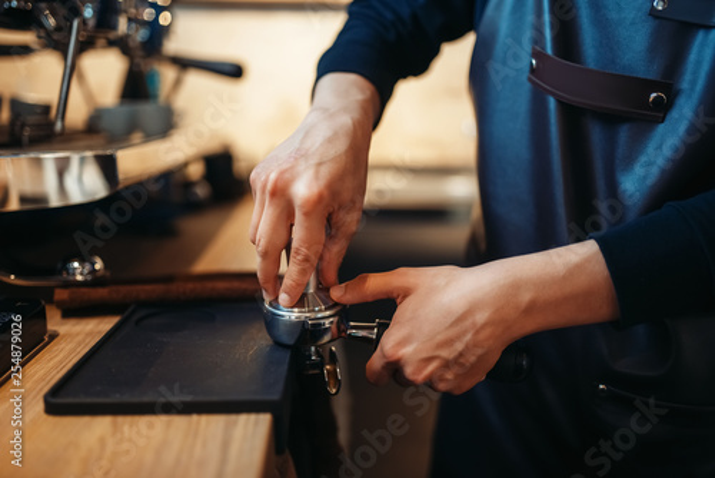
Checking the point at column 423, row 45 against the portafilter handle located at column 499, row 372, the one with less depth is the portafilter handle located at column 499, row 372.
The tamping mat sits 57.5 cm from the camera.
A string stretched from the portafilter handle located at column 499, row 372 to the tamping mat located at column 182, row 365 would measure 22.6 cm.
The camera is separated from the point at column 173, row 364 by 57.7 cm.
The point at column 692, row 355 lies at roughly 64.9 cm from the camera.
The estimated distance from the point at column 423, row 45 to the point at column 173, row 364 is 42.7 cm.
